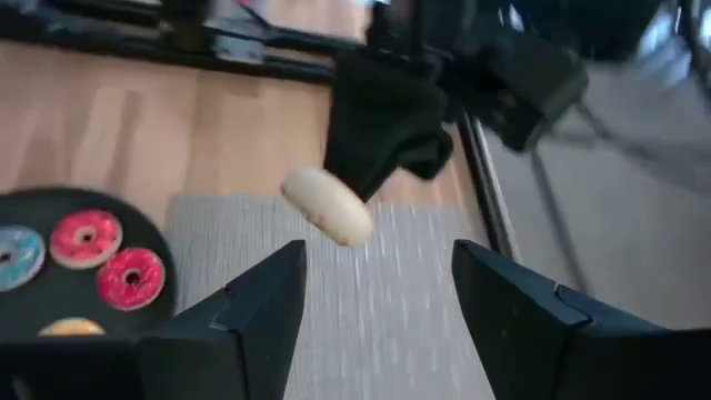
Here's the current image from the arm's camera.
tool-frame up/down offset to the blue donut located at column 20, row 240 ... down 75 mm
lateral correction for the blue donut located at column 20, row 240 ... left 277 mm
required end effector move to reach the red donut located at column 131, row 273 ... left 199 mm / down 109 mm / forward 166 mm
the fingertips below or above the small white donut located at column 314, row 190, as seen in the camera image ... below
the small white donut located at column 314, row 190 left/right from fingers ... left 28 mm
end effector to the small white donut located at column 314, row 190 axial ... 56 mm
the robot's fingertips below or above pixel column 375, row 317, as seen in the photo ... above
